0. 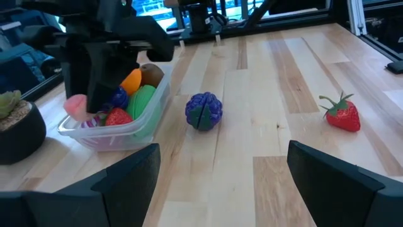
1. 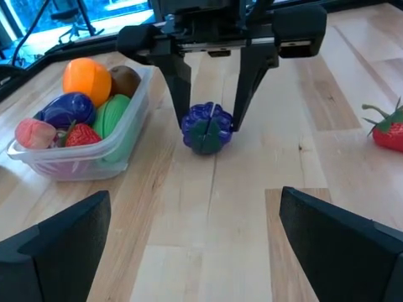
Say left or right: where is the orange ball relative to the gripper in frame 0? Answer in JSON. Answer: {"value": "left"}
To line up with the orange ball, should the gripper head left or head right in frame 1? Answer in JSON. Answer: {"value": "left"}
